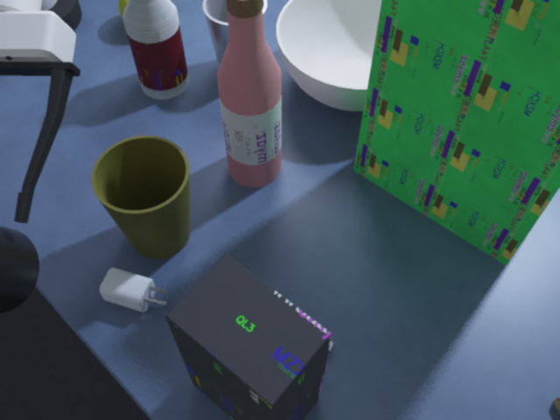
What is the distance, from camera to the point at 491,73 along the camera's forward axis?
449 mm

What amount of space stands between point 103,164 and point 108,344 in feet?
0.547

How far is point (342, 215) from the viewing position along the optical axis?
2.058ft

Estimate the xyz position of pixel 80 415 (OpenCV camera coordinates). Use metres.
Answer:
(-0.417, 0.427, 1.230)

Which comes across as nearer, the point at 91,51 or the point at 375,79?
the point at 375,79

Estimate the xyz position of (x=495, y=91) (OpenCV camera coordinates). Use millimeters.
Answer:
(167, -92, 457)

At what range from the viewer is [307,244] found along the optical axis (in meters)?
0.608

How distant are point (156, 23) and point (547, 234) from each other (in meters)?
0.469

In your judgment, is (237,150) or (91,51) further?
(91,51)

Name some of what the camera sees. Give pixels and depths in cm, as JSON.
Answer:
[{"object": "bottle", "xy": [250, 98], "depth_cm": 53.2}, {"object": "box", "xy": [249, 346], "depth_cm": 38.6}]

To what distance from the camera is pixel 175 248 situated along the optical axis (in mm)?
589

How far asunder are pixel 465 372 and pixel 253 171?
286mm

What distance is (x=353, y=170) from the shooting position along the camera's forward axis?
658 millimetres

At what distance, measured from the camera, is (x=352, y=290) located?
0.580 meters

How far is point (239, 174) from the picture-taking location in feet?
2.084

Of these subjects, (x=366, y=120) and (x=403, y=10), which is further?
(x=366, y=120)

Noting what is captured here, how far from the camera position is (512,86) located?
1.457ft

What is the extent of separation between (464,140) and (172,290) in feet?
1.008
